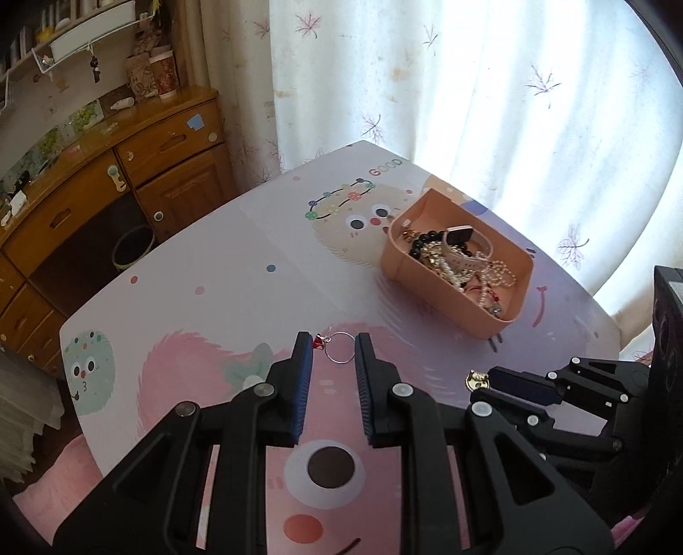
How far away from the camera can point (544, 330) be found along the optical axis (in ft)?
0.853

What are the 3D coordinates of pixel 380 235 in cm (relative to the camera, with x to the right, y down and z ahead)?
(6.1, -4.3, 34.4)

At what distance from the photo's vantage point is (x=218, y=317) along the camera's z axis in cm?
26.3

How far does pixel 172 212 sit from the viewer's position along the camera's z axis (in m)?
0.752

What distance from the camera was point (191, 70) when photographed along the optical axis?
655 mm

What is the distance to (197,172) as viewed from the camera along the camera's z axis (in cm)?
74.1

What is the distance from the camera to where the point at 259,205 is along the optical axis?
14.62 inches

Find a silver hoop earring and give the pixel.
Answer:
[340,348]

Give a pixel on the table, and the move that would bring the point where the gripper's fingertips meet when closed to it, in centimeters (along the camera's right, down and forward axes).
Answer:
(256,256), offset (-9.6, -4.8, 18.4)

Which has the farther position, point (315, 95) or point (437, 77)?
point (315, 95)

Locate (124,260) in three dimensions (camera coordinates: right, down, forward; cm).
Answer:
(-87.4, -3.0, 83.3)

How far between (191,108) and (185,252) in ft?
1.851

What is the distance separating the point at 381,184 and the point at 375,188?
1.8 cm

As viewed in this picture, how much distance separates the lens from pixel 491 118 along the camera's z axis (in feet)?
0.917

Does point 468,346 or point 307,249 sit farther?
point 307,249

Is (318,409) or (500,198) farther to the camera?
(500,198)

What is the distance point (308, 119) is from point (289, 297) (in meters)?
0.433

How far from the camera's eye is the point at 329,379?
231mm

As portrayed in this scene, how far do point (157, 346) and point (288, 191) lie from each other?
289 mm

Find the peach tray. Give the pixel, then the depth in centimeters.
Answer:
(431, 295), 27.1 centimeters
